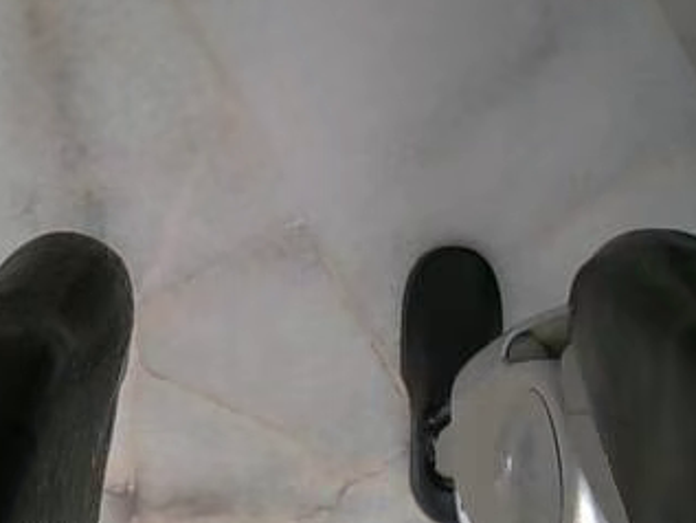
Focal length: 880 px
Would you say the surface at (543, 86) lies more than 100 cm from where the camera is? (yes/no)
Answer:
No.
What is the distance between the surface at (497, 146) and the surface at (69, 198), measured point to point? In centimeters, please.
Answer:
Around 30.1 cm, point to point.
In this picture, how far from the camera is the surface at (376, 508)? In centimeters, please.
Answer:
62.8 cm from the camera.
How far does the camera sit from the surface at (7, 231)? In centimeters, please.
Answer:
Estimated at 62.1 cm.
